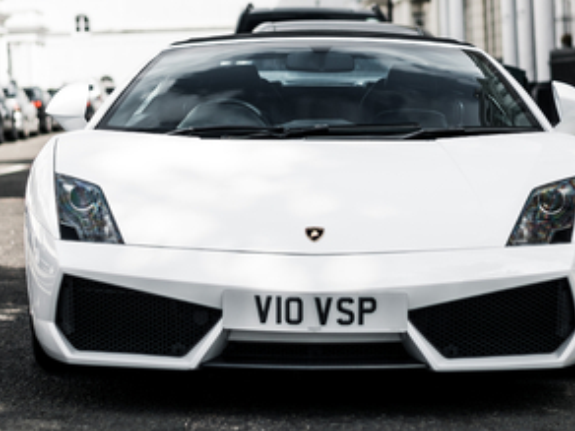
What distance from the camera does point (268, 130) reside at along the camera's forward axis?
5971mm

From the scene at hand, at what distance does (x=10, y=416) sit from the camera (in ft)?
17.6

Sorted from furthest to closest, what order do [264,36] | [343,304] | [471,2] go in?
[471,2] > [264,36] > [343,304]

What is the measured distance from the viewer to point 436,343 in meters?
5.17

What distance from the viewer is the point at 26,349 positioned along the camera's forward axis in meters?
6.69

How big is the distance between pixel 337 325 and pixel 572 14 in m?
33.7

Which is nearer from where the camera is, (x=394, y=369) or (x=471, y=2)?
(x=394, y=369)

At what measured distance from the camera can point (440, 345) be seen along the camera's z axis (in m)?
5.18

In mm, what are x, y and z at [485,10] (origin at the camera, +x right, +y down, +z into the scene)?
(6857, -7093, 53924)

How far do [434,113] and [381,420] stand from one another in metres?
1.62

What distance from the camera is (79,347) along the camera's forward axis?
5352 mm

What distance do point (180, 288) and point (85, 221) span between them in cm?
49

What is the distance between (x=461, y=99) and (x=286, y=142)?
3.49ft

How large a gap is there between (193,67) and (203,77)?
151 mm

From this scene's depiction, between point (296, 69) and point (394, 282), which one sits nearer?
point (394, 282)

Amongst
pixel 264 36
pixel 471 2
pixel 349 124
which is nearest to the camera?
pixel 349 124

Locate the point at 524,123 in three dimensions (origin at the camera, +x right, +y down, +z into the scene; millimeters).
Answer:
(961, -375, 6318)

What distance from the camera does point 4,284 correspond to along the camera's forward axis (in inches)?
352

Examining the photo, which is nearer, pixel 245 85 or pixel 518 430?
pixel 518 430

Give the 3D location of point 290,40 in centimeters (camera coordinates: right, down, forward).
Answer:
(1, -78, 698)

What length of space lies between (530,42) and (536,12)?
215 centimetres

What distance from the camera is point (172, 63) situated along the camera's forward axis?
6.85m

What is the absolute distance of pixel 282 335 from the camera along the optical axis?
5.08 metres
